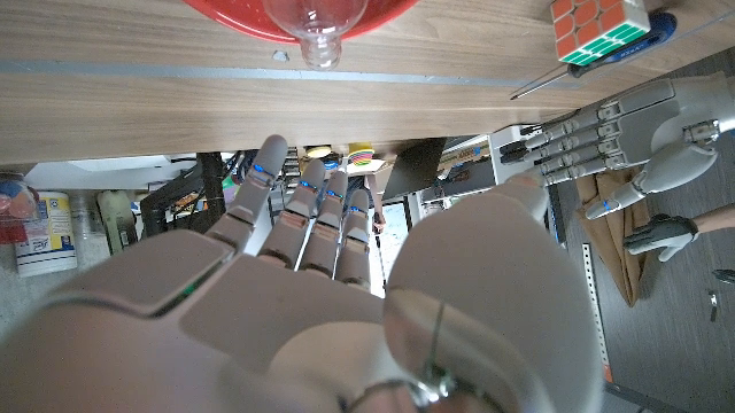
How much distance lies between the surface at (x=384, y=94) and the surface at (x=481, y=15), point to point?
Answer: 16.3 centimetres
Quick one: depth of the surface at (x=440, y=86)?
Answer: 41.1 centimetres
Straight-line distance, the surface at (x=613, y=92) to the surface at (x=288, y=114)?
Answer: 77.8 centimetres
